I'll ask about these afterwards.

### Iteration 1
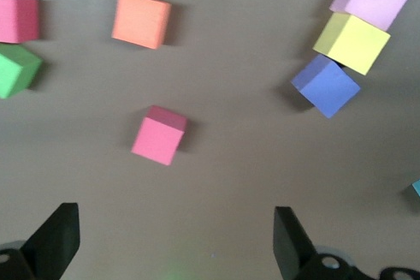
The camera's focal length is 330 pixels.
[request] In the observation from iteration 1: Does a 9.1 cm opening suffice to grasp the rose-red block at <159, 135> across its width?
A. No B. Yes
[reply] B

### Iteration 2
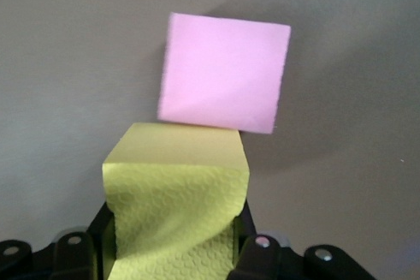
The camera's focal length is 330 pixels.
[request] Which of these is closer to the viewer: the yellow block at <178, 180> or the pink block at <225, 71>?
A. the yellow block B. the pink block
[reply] A
